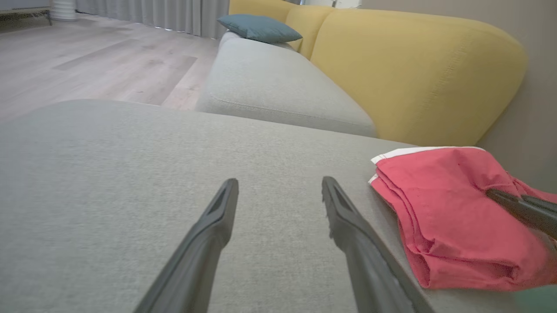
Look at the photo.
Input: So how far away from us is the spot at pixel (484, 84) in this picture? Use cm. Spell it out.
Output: Fifty-four centimetres
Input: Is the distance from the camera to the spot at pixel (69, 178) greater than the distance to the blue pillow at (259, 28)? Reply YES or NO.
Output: NO
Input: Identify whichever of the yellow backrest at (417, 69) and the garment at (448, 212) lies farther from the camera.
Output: The yellow backrest
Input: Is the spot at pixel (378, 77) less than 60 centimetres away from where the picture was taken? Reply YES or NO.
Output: NO
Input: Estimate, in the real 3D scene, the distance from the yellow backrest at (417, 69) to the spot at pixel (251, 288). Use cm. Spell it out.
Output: Seventy-two centimetres
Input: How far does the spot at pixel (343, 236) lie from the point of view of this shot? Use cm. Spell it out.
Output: Eight centimetres
